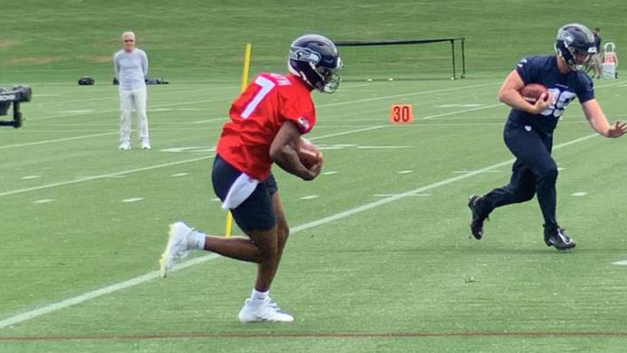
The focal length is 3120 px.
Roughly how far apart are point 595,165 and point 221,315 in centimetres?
1932

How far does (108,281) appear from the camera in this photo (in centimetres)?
2086

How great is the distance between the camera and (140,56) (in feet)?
155

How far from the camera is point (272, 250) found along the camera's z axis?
17436mm

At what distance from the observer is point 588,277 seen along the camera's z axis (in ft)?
67.1

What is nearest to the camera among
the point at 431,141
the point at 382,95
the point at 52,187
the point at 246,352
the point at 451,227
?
the point at 246,352

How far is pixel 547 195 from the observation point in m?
23.7

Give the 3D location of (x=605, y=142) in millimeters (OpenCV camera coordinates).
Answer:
(4148, -487, 44221)

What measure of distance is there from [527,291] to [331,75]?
2.80m

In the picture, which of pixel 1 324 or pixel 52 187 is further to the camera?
pixel 52 187

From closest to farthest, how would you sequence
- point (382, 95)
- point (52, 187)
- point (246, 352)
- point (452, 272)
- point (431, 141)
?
1. point (246, 352)
2. point (452, 272)
3. point (52, 187)
4. point (431, 141)
5. point (382, 95)

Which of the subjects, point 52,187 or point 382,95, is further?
point 382,95

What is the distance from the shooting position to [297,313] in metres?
18.1

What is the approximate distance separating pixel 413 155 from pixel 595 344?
25570 mm

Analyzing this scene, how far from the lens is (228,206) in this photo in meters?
17.2

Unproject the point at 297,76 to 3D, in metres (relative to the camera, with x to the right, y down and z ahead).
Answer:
(-0.09, -0.55, 17.23)

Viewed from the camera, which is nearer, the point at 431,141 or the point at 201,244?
the point at 201,244

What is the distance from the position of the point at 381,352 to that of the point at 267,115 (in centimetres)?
206

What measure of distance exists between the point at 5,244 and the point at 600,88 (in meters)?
55.8

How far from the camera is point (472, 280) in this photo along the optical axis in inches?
803

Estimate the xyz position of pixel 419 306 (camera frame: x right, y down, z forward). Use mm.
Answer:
(620, 765, 18298)

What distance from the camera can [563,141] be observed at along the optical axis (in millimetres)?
44961

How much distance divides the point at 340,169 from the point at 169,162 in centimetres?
377
